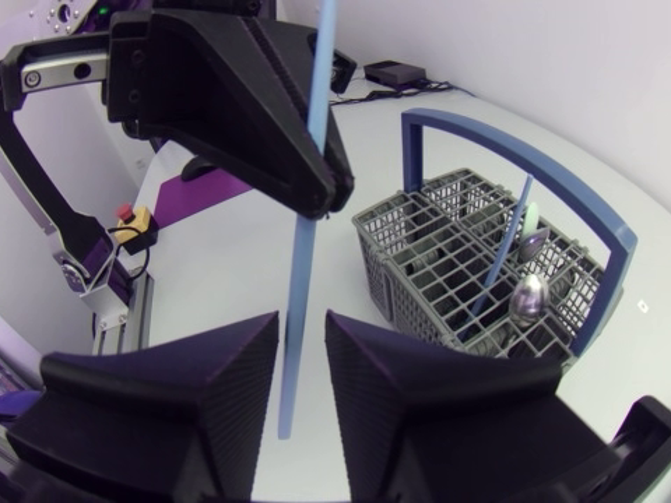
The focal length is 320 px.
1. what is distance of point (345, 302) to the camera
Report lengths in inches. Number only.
14.9
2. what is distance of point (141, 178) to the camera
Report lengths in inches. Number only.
98.2
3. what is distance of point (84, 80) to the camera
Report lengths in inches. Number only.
3.0
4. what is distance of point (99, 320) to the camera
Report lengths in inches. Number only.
14.5
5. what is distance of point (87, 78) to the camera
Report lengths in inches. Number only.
3.0
